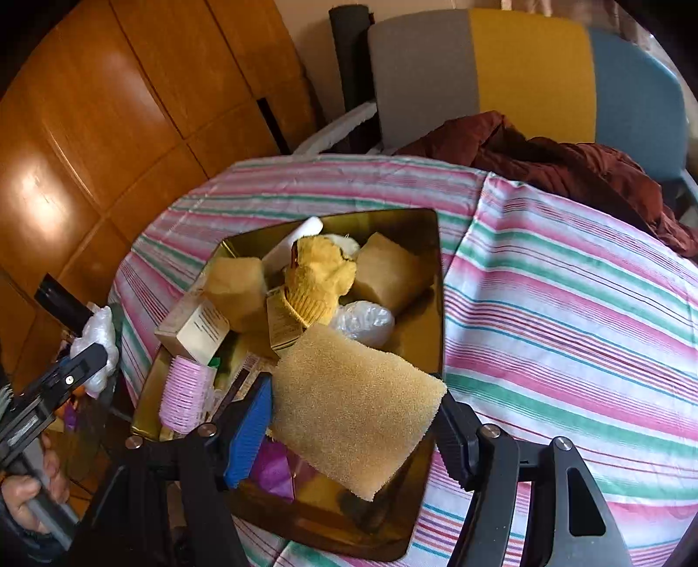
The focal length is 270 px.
Q1. Of the spot at [283, 521] and the spot at [548, 203], which sits deeper in the scene?
A1. The spot at [548, 203].

Q2. how far away is the spot at [210, 369] from the camera in this shot
Give it in cm.
A2. About 21.1 centimetres.

Q3. For this image, determine the depth of the white carton at [199, 329]. Give it in cm.
A3. About 24.0 centimetres.

